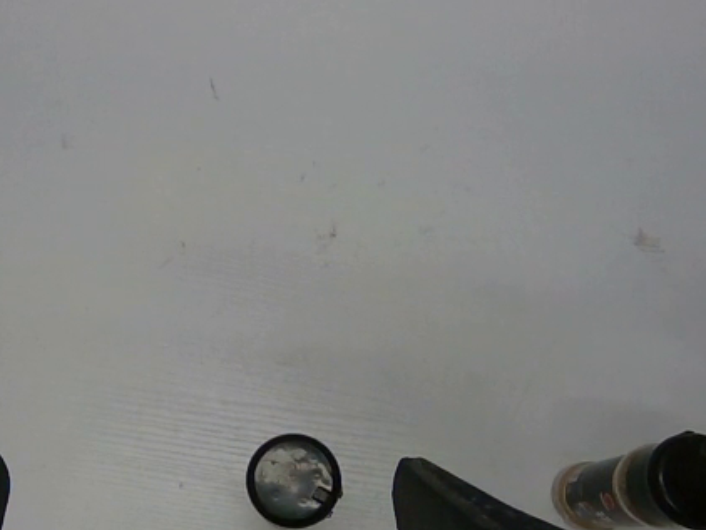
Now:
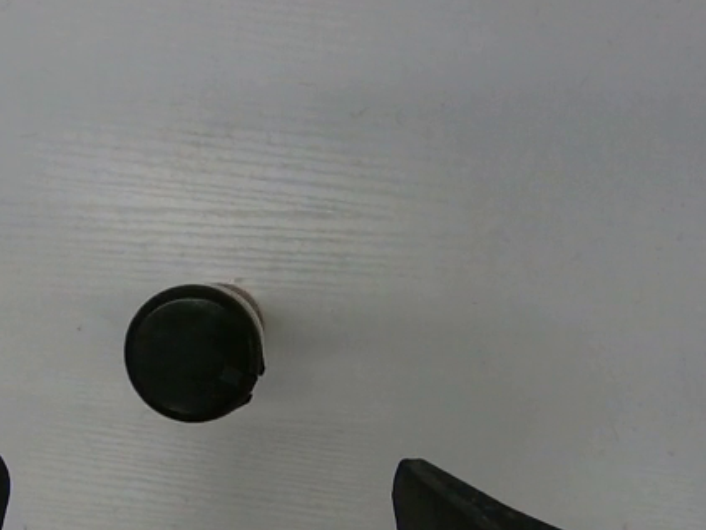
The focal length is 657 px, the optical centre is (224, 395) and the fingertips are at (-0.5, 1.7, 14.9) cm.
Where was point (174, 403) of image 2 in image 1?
[278, 510]
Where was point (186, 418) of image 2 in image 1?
[284, 523]
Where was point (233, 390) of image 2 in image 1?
[320, 504]
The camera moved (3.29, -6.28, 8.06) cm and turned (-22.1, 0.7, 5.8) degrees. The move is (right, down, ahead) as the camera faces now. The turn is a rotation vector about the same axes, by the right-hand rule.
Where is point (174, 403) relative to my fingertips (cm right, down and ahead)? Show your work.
Same point in image 1: (278, 510)
Lens distortion: small
Without the rotation = (278, 510) rotated by (22.1, -0.7, -5.8) degrees = (269, 248)
Shift in y = 248 - 403 = -155 px
Pixels from centre = 248 - 395 = -147 px
Depth = (focal length * move down - pixels from centre * move ahead) / shift = (657 * (-6.28) - (-147) * 8.06) / (-155) = (-4125.96 - (-1184.82)) / (-155) = -2941.14 / (-155) = 19.0 cm
Right of the camera = (x - centre x) * depth / focal length = (174 - 224) * 19.0 / 657 = -1.4 cm
Down from the camera = (y - centre y) * depth / focal length = (403 - 395) * 19.0 / 657 = 0.2 cm
Offset = (right, down, depth) - fingertips = (-1.4, 0.2, 19.0) - (-0.5, 1.7, 14.9) = (-0.9, -1.5, 4.1) cm
Would closing now pinch that exact spot? no
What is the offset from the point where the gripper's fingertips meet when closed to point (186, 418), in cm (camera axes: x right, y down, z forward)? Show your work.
Same point in image 1: (284, 523)
Lens distortion: small
Without the rotation = (284, 523) rotated by (22.1, -0.7, -5.8) degrees = (276, 260)
Shift in y = 260 - 418 = -158 px
Pixels from centre = 260 - 395 = -135 px
Depth = (focal length * move down - pixels from centre * move ahead) / shift = (657 * (-6.28) - (-135) * 8.06) / (-158) = (-4125.96 - (-1088.1)) / (-158) = -3037.86 / (-158) = 19.2 cm
Right of the camera = (x - centre x) * depth / focal length = (186 - 224) * 19.2 / 657 = -1.1 cm
Down from the camera = (y - centre y) * depth / focal length = (418 - 395) * 19.2 / 657 = 0.7 cm
Offset = (right, down, depth) - fingertips = (-1.1, 0.7, 19.2) - (-0.5, 1.7, 14.9) = (-0.6, -1.0, 4.3) cm
Would closing now pinch that exact spot? no
